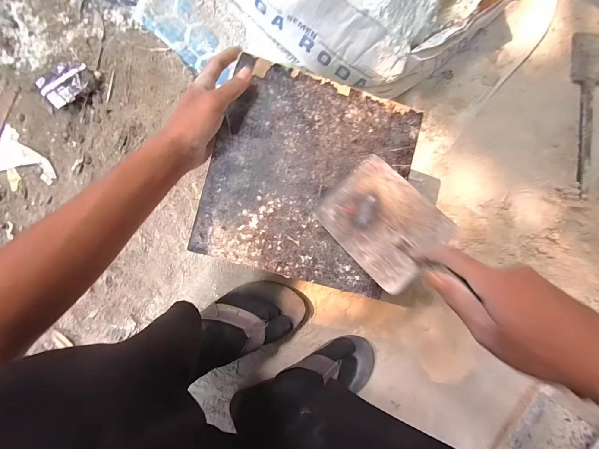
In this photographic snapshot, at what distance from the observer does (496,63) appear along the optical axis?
57.2cm

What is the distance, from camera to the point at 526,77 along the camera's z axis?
1.892 feet

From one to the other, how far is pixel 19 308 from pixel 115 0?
50.5 centimetres

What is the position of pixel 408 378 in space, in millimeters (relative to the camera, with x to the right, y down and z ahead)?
(207, 295, 565)

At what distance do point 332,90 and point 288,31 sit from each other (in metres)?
0.18

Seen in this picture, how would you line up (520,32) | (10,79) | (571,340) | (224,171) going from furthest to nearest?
1. (520,32)
2. (10,79)
3. (224,171)
4. (571,340)

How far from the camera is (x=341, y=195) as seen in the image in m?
0.36

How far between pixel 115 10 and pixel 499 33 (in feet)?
2.22

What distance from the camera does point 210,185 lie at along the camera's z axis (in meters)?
0.34

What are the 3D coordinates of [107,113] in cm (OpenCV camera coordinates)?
(-32.7, -18.9, 49.0)

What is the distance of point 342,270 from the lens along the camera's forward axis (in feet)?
1.21

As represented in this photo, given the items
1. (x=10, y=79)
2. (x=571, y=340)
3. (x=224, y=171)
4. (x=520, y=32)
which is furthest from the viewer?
(x=520, y=32)

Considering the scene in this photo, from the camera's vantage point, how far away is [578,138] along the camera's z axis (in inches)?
22.97

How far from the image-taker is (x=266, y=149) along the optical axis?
35.5cm

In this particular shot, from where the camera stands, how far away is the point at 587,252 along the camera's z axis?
585mm

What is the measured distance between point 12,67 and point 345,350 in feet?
2.38

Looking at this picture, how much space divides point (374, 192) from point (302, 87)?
0.15 metres

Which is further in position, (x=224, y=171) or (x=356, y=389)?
(x=356, y=389)

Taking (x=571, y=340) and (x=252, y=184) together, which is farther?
(x=252, y=184)

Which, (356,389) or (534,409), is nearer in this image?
(356,389)

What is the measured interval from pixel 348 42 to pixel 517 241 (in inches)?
18.86

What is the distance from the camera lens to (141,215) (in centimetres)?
30.9

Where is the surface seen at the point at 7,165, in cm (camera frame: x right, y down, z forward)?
(-48.0, -9.6, 46.4)
